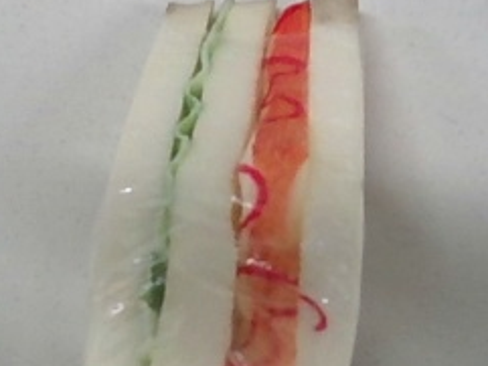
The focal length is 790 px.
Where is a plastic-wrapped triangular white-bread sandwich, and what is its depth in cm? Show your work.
Location: (229, 231)
Edge pixels: (94, 281), (356, 305)
Apparent span = √((356 − 94)² + (305 − 281)²) = 263 px
Real span ≈ 4.6 cm
Depth = focal length × real span / apparent span = 790 × 4.6 / 263 = 13.8 cm
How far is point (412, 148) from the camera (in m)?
0.208
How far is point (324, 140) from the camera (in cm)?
15.8
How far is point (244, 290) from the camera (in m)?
0.136
